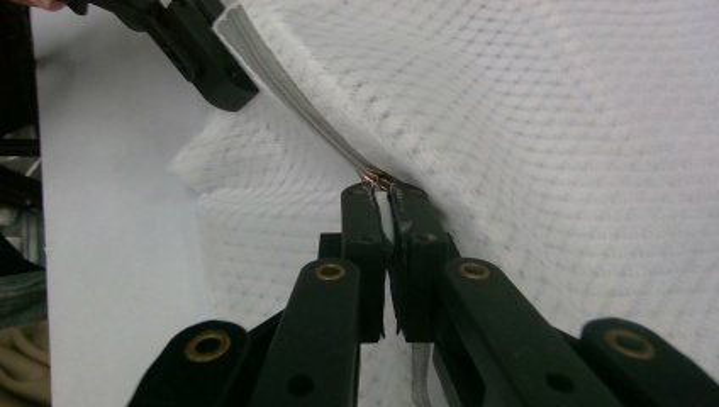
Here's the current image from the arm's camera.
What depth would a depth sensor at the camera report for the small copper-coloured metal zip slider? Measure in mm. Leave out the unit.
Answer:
108
